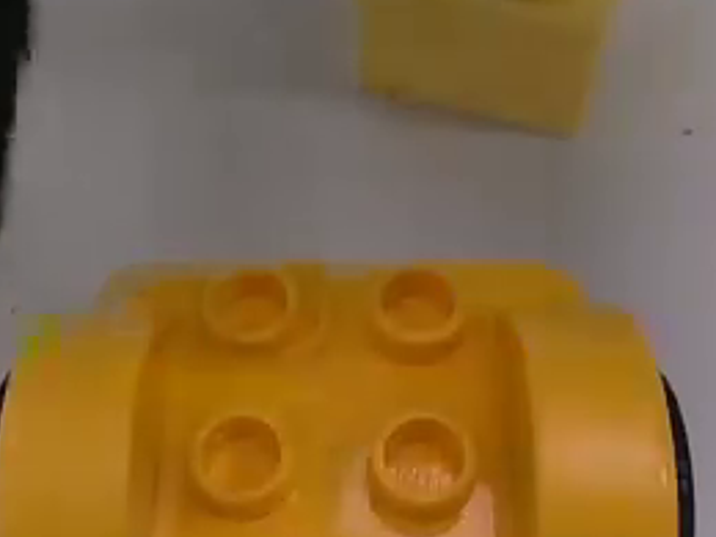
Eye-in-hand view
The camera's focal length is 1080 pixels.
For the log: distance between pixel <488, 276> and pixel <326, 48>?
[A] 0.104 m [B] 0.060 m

B

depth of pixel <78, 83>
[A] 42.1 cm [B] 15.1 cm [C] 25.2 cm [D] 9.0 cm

B

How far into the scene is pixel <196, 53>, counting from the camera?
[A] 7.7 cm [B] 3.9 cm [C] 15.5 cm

C

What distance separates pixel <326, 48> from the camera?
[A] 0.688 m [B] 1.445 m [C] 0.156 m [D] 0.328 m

C

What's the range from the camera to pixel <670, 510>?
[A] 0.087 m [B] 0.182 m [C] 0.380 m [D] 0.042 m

A

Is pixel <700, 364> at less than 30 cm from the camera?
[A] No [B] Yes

B

